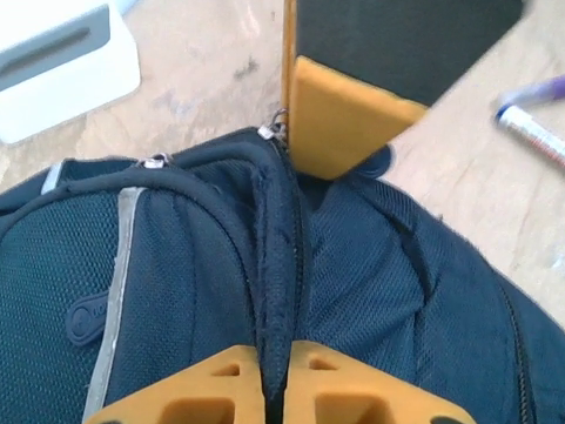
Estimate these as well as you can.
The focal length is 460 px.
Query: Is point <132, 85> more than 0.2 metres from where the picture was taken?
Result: yep
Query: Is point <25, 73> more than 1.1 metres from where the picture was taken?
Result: nope
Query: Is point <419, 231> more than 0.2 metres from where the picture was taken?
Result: nope
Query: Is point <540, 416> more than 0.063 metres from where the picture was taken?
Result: yep
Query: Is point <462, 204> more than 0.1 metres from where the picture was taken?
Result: yep
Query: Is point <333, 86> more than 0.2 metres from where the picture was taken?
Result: nope
